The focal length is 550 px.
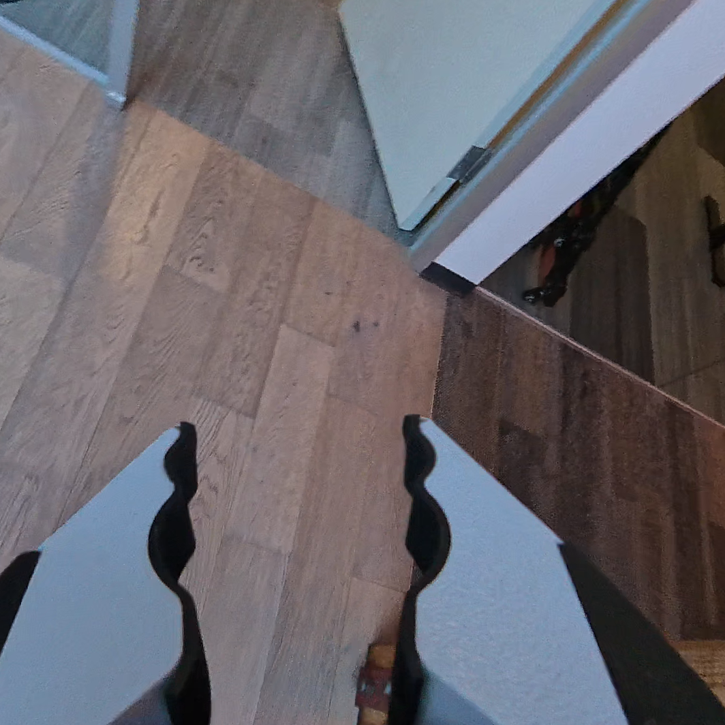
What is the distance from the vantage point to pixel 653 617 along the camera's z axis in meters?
1.713

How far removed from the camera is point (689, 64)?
1.319 metres

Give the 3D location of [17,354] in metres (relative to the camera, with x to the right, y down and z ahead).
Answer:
(-0.724, -0.005, 1.106)

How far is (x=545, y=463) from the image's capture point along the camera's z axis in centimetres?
177.4

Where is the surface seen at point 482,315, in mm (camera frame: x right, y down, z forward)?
(380, -118, 1927)

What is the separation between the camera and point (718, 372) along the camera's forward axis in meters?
2.568

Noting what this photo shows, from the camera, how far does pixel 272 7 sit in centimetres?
207.4

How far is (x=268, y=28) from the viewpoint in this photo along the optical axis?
201.8cm

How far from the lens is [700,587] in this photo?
1.893 metres

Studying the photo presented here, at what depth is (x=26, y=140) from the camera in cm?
136.0

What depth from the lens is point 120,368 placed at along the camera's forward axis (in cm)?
120.6

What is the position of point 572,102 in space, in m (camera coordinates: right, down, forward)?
(0.452, -0.541, 1.427)
